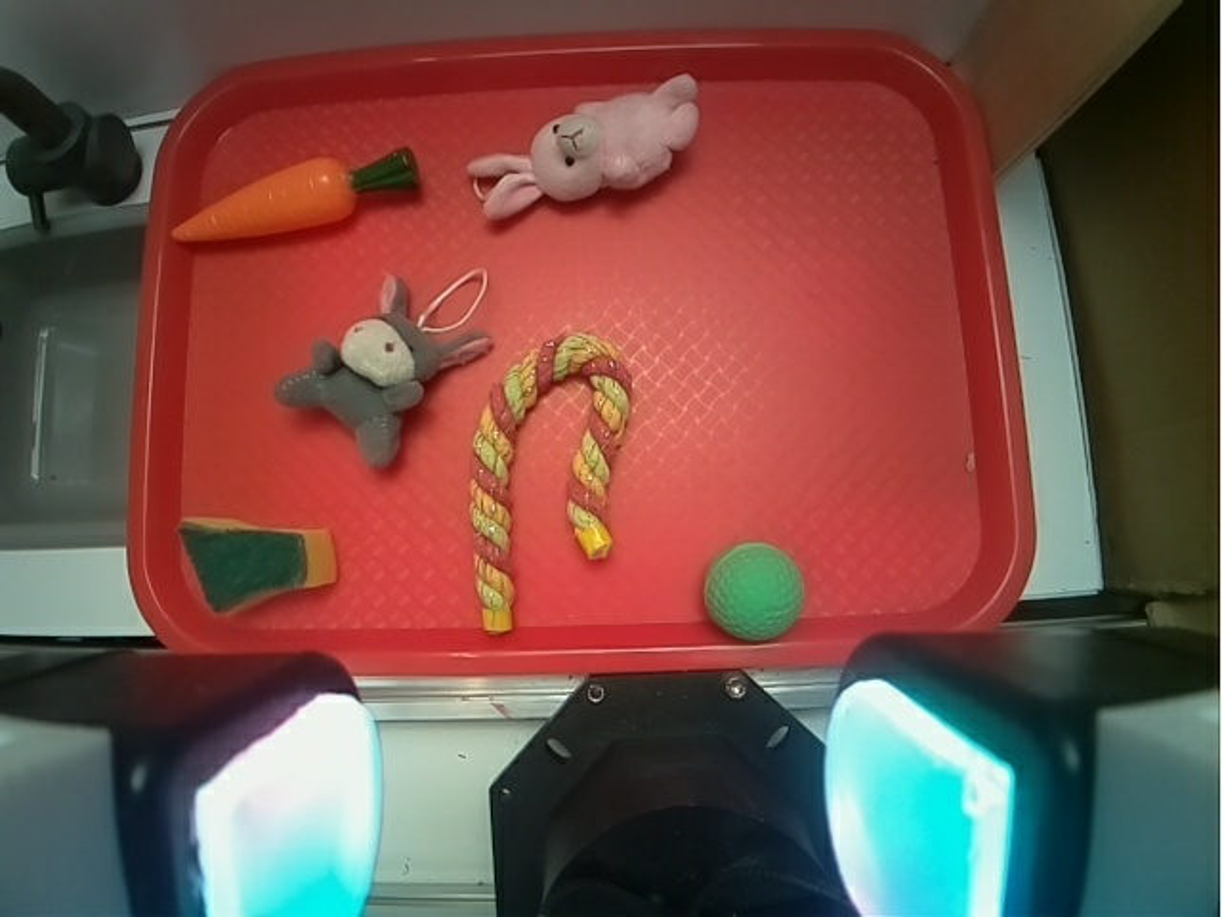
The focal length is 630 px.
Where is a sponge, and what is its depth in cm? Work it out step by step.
Location: (254, 564)
Opposite edges: (191, 566), (337, 566)
Size in the image = 337 - 191 = 146 px
Physical size ~ 6.1 cm
Distance from the camera = focal length * physical size / size in the image = 630 * 6.1 / 146 = 26.3 cm
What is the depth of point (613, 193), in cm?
30.1
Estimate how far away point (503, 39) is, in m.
0.301
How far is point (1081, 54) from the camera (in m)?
0.220
